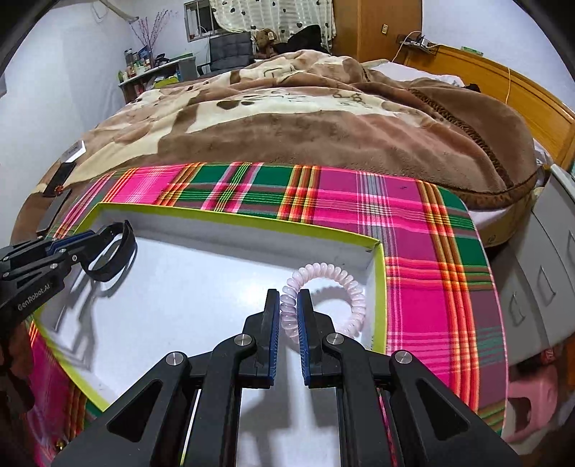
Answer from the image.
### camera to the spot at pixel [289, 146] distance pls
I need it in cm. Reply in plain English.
In this image, the depth of the spot at pixel [289, 146] is roughly 40.2 centimetres.

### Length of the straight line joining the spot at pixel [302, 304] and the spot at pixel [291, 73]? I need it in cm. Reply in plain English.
The distance from the spot at pixel [302, 304] to the spot at pixel [291, 73] is 97.5 centimetres.

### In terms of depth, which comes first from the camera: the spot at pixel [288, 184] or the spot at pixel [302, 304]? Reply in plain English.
Of the spot at pixel [288, 184] and the spot at pixel [302, 304], the shallower in depth is the spot at pixel [302, 304].

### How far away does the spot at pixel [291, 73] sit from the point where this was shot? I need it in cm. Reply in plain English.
The estimated depth of the spot at pixel [291, 73] from the camera is 73.7 centimetres.

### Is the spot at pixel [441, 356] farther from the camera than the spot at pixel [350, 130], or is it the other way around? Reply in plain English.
As for the spot at pixel [441, 356] and the spot at pixel [350, 130], the farther away is the spot at pixel [350, 130].

